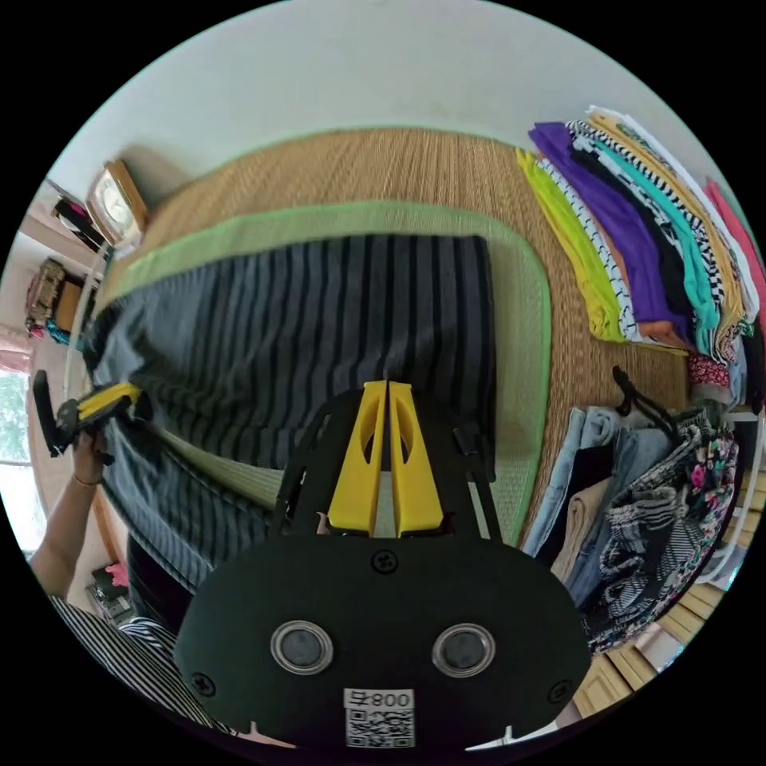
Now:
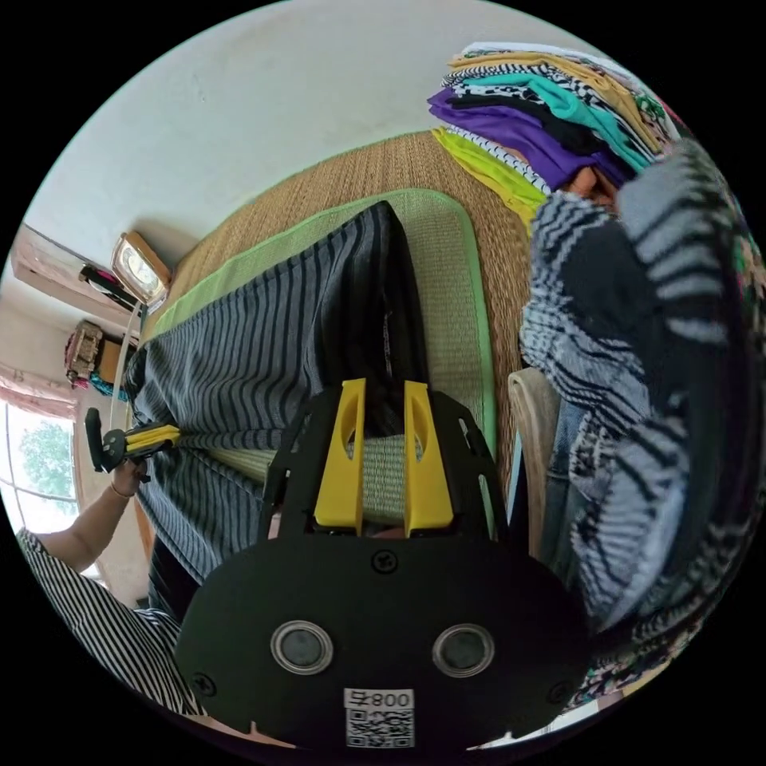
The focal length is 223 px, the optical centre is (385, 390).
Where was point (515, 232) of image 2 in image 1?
[579, 320]
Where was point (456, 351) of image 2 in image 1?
[517, 431]
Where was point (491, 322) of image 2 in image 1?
[546, 410]
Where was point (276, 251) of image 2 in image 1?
[311, 226]
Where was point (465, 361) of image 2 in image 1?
[522, 440]
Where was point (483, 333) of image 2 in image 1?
[539, 419]
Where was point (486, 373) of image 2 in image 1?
[533, 453]
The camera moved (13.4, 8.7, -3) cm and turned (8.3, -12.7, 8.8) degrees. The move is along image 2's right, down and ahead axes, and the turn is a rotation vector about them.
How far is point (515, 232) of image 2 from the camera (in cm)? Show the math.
Same point in image 1: (579, 320)
Lens distortion: too large to triangulate
Depth ≈ 20.8 cm
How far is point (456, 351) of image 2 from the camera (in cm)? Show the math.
Same point in image 1: (517, 431)
Lens distortion: too large to triangulate
Depth ≈ 21.0 cm
